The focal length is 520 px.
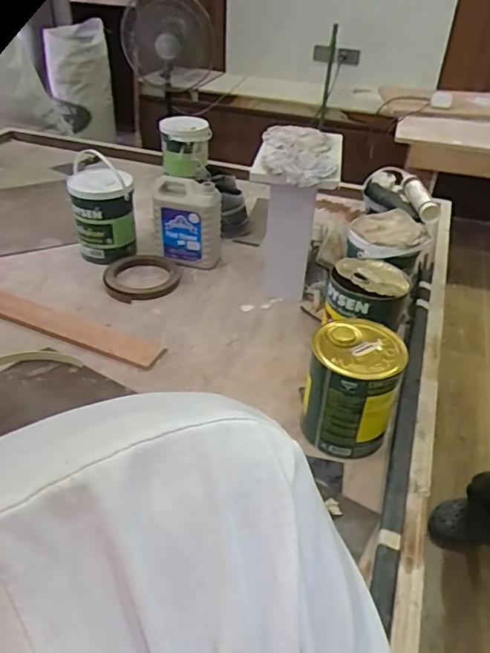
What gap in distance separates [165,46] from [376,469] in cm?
214.2

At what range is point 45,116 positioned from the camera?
2.415 metres

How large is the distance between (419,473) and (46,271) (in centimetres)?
113.1

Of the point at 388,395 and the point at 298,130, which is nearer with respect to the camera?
the point at 388,395

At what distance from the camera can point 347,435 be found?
3.035 feet

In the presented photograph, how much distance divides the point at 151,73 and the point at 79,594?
281.1 centimetres

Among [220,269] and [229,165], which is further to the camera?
[229,165]

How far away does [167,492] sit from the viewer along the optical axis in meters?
0.190

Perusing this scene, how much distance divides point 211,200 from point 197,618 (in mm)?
1261

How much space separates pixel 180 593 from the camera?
0.184m

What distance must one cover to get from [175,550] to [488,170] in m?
2.057

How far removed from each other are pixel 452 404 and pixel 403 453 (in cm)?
75.0

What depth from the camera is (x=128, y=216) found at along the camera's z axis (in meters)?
1.463

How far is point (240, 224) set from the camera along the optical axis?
1625 mm

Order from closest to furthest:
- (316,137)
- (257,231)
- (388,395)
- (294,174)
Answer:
1. (388,395)
2. (294,174)
3. (316,137)
4. (257,231)

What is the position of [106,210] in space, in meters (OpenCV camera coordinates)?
(-0.372, -0.312, 1.405)

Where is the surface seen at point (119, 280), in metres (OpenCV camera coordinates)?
(-0.345, -0.128, 1.441)

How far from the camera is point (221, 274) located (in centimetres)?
148.0

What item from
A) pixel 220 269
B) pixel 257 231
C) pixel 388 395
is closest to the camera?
pixel 388 395

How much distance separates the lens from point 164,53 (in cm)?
228.5

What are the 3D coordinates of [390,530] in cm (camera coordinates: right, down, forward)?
(22.4, 31.6, 80.8)

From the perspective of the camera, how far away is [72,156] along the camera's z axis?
217.3cm

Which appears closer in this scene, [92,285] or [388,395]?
[388,395]
